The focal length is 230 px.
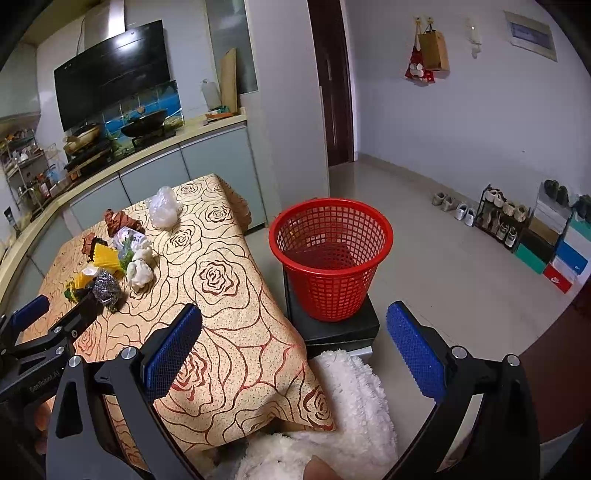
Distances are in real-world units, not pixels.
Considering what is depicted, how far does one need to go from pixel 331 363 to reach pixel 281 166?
0.95 metres

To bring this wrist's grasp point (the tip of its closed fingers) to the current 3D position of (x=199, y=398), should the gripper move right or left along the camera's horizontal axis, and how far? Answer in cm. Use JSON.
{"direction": "left", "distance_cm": 9.7}

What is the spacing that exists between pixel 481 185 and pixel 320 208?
5.541 feet

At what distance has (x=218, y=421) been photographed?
0.17 meters

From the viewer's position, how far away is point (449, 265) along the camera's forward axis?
1.08 m

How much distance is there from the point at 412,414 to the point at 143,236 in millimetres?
992

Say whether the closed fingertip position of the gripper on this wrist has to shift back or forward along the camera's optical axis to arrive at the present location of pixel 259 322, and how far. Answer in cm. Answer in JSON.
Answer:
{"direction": "forward", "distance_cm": 11.8}

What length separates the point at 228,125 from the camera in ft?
3.52

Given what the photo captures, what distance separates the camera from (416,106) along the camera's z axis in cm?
147.1

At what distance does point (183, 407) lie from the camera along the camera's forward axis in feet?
0.55

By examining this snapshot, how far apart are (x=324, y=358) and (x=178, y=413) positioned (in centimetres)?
23.8

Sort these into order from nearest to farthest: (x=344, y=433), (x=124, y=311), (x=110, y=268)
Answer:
(x=344, y=433)
(x=124, y=311)
(x=110, y=268)

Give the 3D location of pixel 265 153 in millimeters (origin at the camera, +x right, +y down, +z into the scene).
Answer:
(-142, -444, 1074)

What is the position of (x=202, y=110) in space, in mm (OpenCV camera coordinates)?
(-675, -975, 1384)

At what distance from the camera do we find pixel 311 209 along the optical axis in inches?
17.76

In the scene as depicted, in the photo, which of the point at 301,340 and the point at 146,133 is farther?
the point at 146,133

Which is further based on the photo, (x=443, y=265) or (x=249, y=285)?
(x=443, y=265)

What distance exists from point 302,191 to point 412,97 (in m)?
1.38

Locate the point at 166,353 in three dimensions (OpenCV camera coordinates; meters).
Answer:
(-0.048, 0.042, 0.069)

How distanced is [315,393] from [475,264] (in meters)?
1.36

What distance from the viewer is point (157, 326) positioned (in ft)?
0.81

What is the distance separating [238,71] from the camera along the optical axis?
0.94 metres

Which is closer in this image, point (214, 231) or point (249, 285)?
point (249, 285)

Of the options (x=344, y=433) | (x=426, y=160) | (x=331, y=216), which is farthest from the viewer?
(x=426, y=160)

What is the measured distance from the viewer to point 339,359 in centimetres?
32.0

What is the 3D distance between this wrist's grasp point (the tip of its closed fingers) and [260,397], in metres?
0.13

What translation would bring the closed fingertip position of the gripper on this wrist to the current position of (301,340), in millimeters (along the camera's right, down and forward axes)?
(8, 75, 112)
